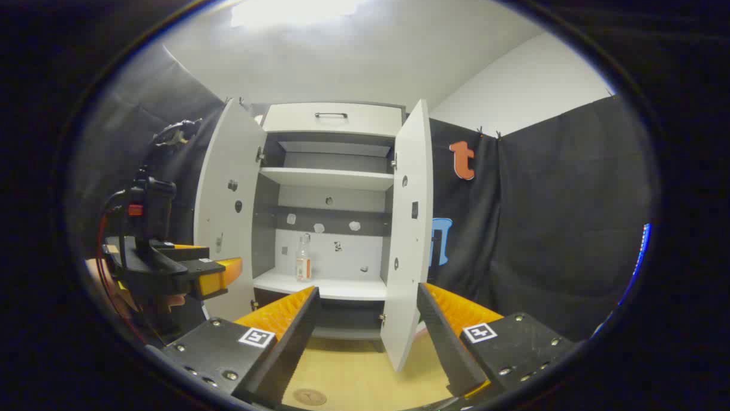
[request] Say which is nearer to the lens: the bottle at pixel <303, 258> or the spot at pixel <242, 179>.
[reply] The spot at pixel <242, 179>.
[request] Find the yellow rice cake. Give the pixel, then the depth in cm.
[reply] I can't answer that: there isn't a yellow rice cake in the photo.
